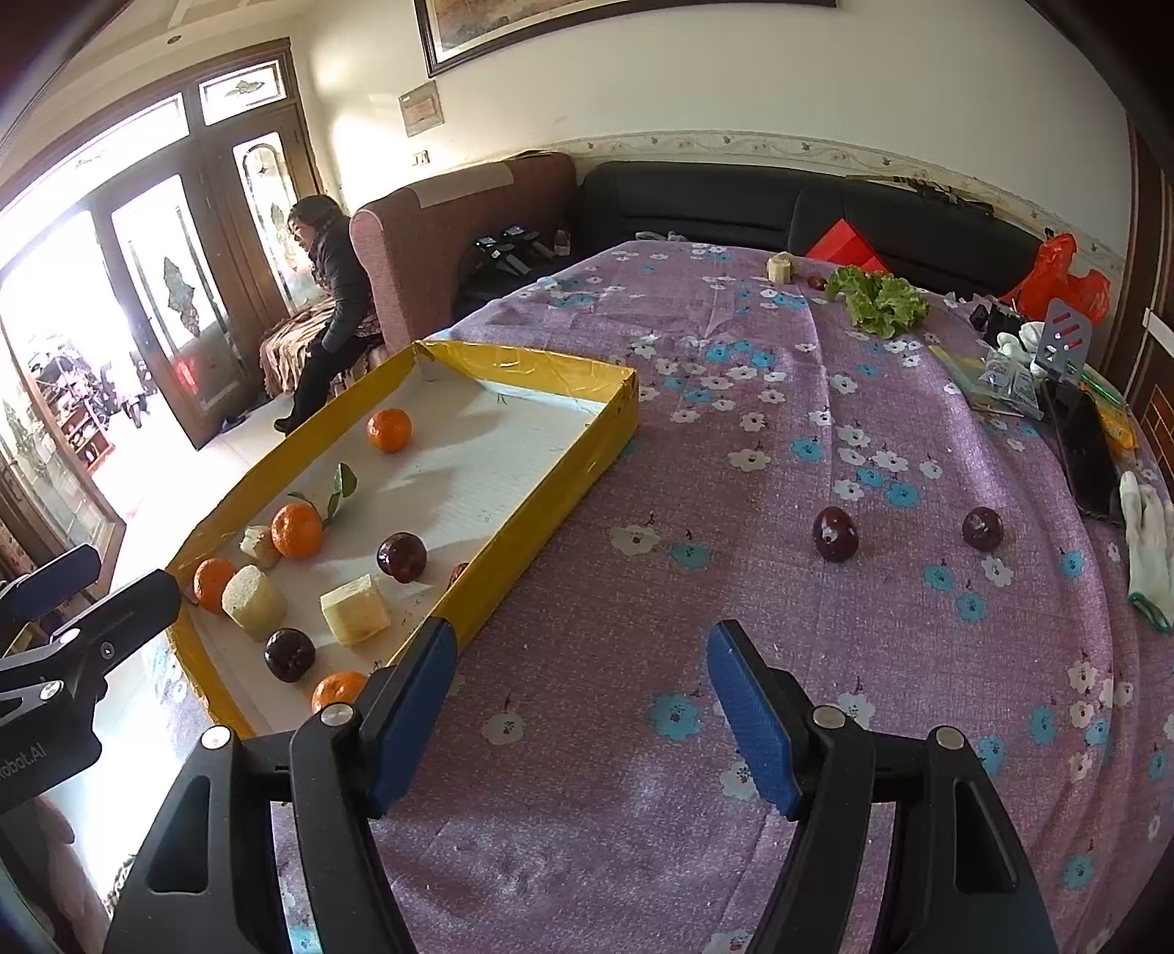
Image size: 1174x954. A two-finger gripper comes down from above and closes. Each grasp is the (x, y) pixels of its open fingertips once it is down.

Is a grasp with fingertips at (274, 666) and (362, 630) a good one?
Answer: No

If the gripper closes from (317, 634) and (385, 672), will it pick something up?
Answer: No

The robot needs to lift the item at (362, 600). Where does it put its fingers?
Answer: [[319, 639], [418, 601]]

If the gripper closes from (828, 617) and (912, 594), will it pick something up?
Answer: No

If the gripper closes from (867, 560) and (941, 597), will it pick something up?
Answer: No

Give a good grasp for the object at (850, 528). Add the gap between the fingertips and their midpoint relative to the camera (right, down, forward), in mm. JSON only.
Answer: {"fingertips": [[793, 524], [871, 561]], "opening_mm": 49, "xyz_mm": [135, 19, 214]}

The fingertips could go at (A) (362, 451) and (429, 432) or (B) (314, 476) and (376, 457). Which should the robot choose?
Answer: A

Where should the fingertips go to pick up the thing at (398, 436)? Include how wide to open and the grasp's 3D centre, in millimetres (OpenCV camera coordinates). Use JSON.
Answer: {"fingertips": [[363, 469], [424, 414]], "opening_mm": 70, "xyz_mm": [-143, -51, 325]}

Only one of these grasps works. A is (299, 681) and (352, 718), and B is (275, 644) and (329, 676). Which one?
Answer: B

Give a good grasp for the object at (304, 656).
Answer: [[274, 707], [324, 619]]

